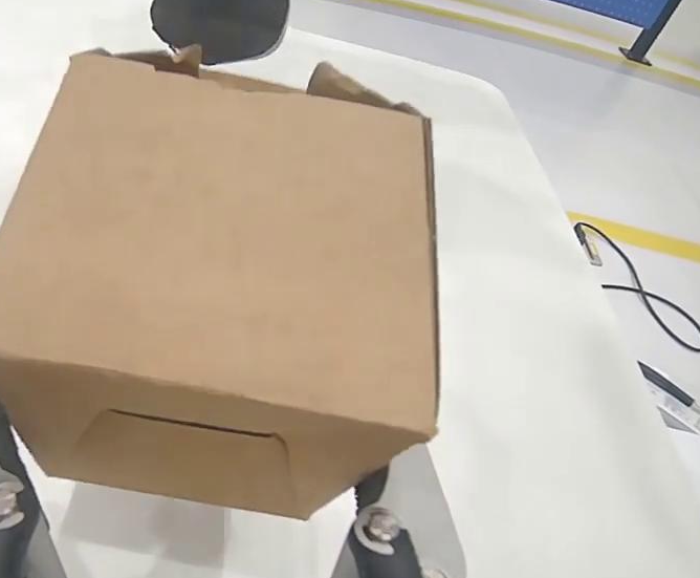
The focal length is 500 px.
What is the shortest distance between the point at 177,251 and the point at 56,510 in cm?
12.7

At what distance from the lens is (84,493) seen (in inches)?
6.29

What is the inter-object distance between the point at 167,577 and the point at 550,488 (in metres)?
0.181

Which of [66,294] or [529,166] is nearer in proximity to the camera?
[66,294]

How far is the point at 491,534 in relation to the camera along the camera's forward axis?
0.218 metres

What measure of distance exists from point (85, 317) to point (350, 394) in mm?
47

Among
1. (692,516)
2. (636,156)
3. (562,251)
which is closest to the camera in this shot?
(692,516)

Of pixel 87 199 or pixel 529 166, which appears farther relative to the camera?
pixel 529 166

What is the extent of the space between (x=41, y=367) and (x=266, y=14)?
21.7 centimetres

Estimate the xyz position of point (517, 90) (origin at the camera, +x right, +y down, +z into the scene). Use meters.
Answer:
(0.641, -0.775, 2.449)

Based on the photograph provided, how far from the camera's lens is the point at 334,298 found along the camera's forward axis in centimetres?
9.5

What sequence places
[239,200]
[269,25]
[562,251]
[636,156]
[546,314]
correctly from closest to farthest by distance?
[239,200] → [269,25] → [546,314] → [562,251] → [636,156]

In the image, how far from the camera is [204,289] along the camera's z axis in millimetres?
88

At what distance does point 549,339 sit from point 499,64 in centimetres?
253.7

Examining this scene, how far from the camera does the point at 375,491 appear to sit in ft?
0.327

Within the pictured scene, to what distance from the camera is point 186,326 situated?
8.3 centimetres

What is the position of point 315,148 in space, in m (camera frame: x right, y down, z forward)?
(-0.007, -0.029, 0.113)

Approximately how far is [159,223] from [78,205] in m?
0.016

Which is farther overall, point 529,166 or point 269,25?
point 529,166

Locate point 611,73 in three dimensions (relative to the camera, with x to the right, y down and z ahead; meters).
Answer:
(1.192, -0.984, 2.958)

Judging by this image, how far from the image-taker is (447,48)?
8.554 feet

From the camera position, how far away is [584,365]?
32.7 centimetres

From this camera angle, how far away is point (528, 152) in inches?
20.17
